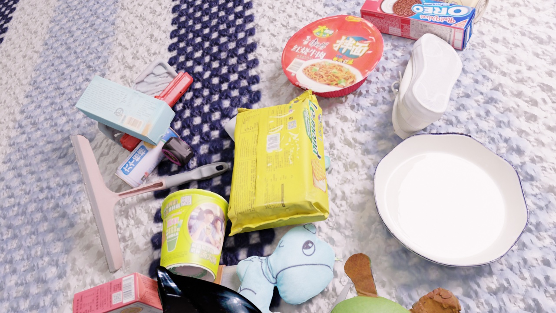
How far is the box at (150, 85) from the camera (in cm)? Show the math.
Edge pixels: (173, 68), (111, 140)
Physical span ≈ 19.7 cm
Apparent span = √((173 − 111)² + (140 − 68)²) = 95 px
Focal length ≈ 400 px
Depth = focal length × physical span ÷ apparent span = 400 × 19.7 ÷ 95 = 82.9 cm
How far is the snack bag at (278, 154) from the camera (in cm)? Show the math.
Edge pixels: (303, 92), (303, 223)
Physical span ≈ 21.6 cm
Apparent span = 223 − 92 = 131 px
Depth = focal length × physical span ÷ apparent span = 400 × 21.6 ÷ 131 = 66.0 cm
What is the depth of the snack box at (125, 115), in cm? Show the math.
Edge pixels: (83, 92), (169, 127)
Physical span ≈ 17.6 cm
Apparent span = √((169 − 83)² + (127 − 92)²) = 93 px
Depth = focal length × physical span ÷ apparent span = 400 × 17.6 ÷ 93 = 75.7 cm
